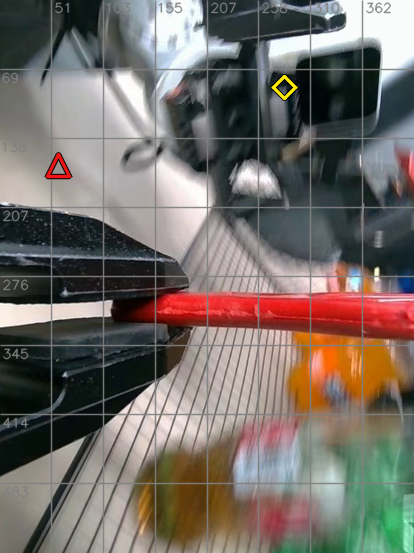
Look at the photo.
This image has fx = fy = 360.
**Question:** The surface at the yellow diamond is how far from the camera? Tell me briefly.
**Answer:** About 176 mm.

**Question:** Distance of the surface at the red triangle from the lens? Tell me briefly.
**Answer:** About 275 mm.

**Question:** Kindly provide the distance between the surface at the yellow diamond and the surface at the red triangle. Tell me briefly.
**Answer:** 185 mm

